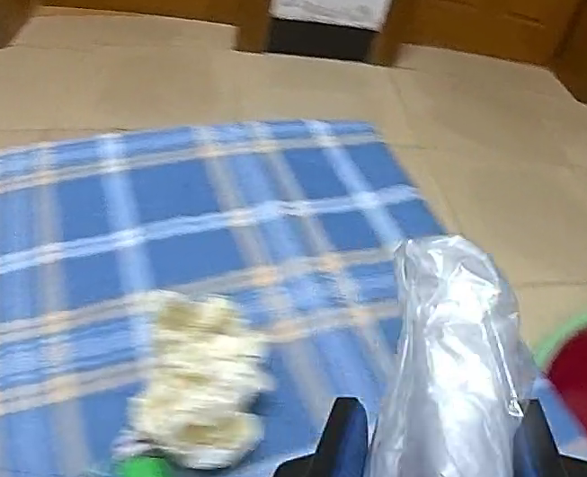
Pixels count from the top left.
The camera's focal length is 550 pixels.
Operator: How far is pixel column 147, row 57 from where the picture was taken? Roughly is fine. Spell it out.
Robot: One hundred sixty-two centimetres
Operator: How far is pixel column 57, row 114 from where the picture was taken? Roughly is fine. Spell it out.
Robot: One hundred thirty-six centimetres
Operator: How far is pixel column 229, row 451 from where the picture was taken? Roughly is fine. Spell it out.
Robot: Twenty centimetres
